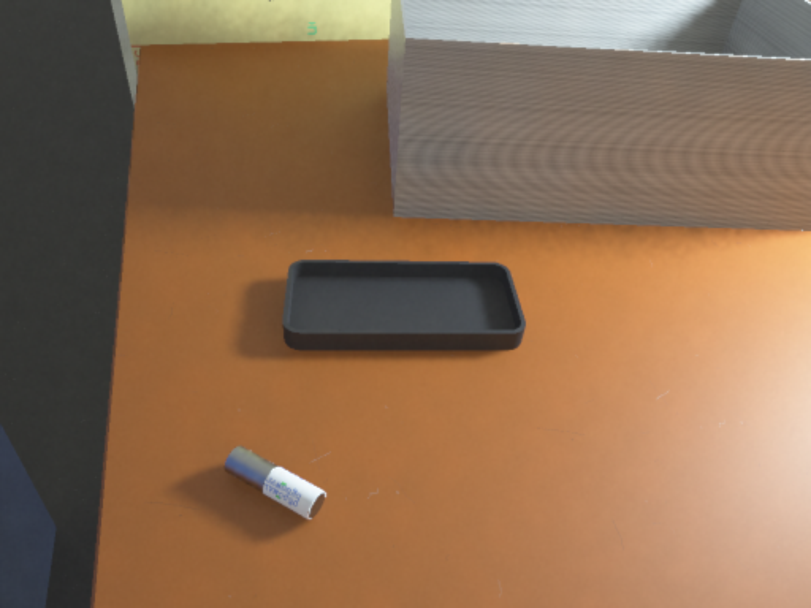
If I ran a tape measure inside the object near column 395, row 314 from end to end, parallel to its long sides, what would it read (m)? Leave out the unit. 0.14
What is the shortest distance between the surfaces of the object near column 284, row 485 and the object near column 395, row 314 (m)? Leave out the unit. 0.08
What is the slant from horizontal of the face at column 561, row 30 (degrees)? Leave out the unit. 90
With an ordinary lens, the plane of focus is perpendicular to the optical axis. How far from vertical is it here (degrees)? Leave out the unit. 41
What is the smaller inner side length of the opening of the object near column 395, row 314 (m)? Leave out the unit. 0.07
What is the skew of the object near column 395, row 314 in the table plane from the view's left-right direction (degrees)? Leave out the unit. 4
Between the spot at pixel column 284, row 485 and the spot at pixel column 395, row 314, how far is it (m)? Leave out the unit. 0.15
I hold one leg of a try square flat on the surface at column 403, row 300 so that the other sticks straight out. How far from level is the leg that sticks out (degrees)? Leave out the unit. 90
